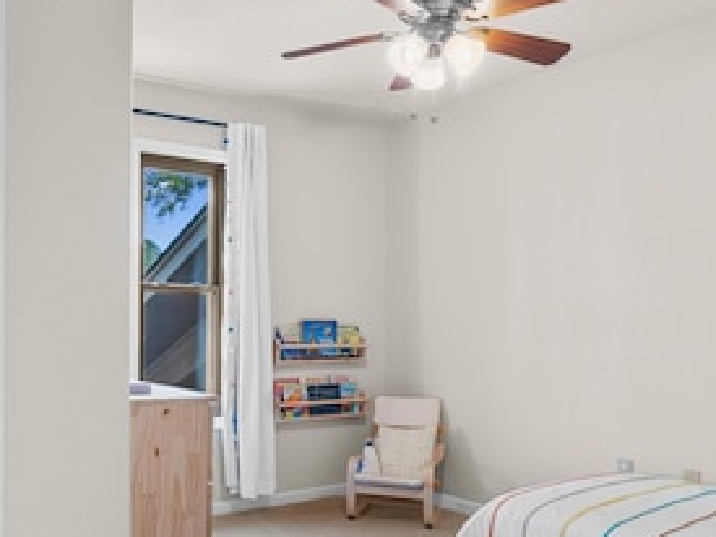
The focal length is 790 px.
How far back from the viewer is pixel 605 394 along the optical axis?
4350 mm

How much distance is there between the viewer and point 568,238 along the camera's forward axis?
4572 mm

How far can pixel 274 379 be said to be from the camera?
4.95m

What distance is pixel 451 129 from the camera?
5221 mm

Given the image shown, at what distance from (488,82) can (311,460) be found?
2.57m

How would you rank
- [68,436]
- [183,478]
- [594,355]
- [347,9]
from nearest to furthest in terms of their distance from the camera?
[68,436], [183,478], [347,9], [594,355]

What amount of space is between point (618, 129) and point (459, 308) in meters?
1.39

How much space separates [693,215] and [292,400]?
8.02ft

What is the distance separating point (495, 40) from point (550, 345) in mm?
2034

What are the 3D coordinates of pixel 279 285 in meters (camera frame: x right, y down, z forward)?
(-0.52, 0.12, 5.04)

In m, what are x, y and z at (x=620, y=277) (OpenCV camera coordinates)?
(1.33, 0.06, 4.34)

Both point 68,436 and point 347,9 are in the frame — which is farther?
point 347,9

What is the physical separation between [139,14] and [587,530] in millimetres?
2882

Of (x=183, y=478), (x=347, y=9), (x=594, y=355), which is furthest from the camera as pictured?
(x=594, y=355)

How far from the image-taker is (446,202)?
17.2 feet

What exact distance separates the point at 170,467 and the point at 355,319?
3.17 m

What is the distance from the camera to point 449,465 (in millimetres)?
5079

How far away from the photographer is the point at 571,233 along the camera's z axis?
4560mm

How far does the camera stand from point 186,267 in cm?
507

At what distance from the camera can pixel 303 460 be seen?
5084 mm

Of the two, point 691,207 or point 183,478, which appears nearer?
point 183,478

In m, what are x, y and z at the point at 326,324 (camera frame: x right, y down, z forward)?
(-0.22, 0.38, 5.18)

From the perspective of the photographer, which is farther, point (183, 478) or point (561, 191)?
point (561, 191)
